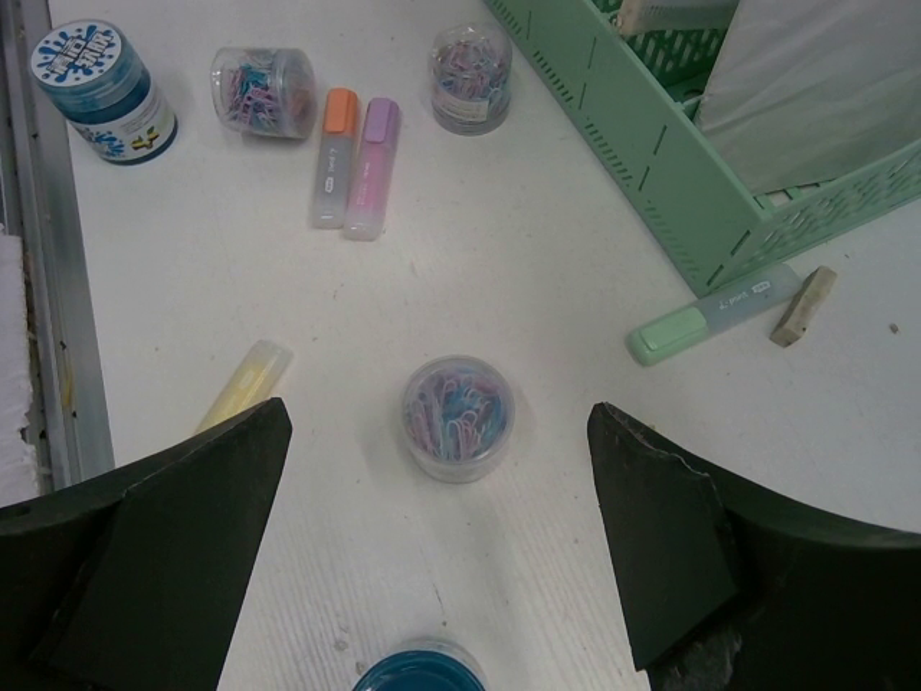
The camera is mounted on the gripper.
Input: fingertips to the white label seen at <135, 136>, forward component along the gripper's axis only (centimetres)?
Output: 28.7 cm forward.
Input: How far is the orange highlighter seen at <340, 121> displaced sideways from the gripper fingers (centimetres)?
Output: Something like 8.3 cm to the left.
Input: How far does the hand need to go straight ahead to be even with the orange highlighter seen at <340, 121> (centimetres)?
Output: Approximately 30.4 cm.
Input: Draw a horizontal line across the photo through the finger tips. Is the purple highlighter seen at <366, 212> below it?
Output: No.
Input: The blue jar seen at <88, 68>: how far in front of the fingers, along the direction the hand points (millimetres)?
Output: 286 mm in the pointing direction.
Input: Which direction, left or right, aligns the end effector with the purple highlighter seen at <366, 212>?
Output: Left!
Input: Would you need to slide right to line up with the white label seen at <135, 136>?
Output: no
